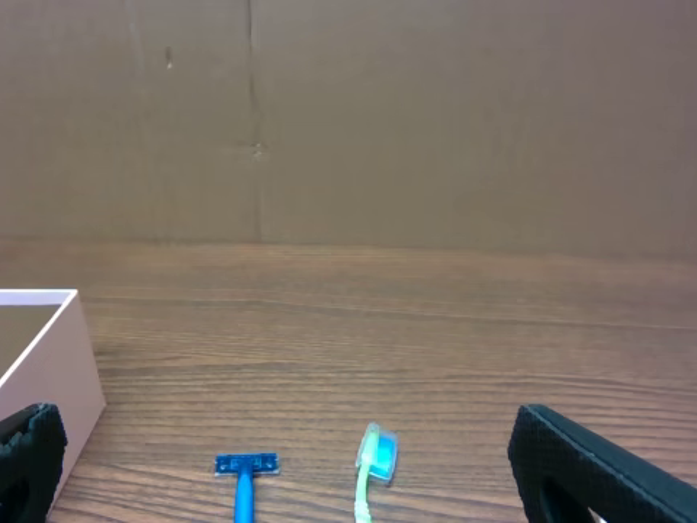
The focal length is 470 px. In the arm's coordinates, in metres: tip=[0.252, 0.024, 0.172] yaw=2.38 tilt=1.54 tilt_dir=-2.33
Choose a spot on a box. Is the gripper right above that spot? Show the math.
Box: at (2, 342)
Going straight down, the gripper lands: below the picture
Gap right in the picture: about -0.204 m
Gap up in the picture: about 0.206 m
Picture right, in the arm's axes = (cos(yaw), sin(yaw)) = (cos(2.38), sin(2.38)) = (-0.724, 0.690)
Picture up, in the arm's axes = (-sin(yaw), cos(yaw)) = (-0.690, -0.724)
Move = gap right * picture right + gap up * picture up = -0.204 * (-0.724, 0.690) + 0.206 * (-0.690, -0.724) = (0.006, -0.290) m
Goal = tip + move = (0.252, 0.024) + (0.006, -0.290) = (0.258, -0.266) m
Distance to move = sqrt(0.006^2 + (-0.290)^2) = 0.290 m
Lined up (within 0.02 m)? 0.290 >= 0.02, so no
